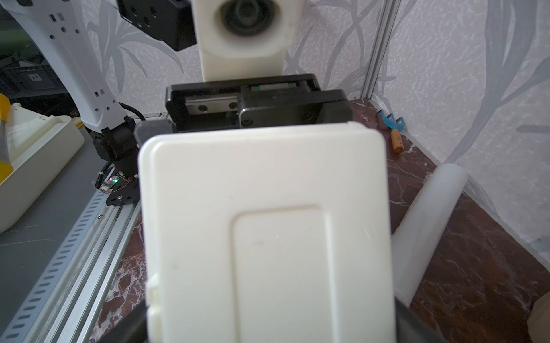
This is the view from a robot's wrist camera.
Measured from the camera, is the spot at (99,302) farther than the spot at (180,179)? Return a boolean. true
Which object has the greater depth, the spot at (494,266) or the spot at (245,305)? the spot at (494,266)
Is the spot at (454,181) less than 0.8 metres away from where the picture was taken? Return a boolean. true
Depth estimate for the spot at (457,88), please. 0.446 metres
How far is the spot at (118,176) from me, looking through this camera? 0.469 metres
need distance the spot at (457,88) to the spot at (494,266) 0.357 metres
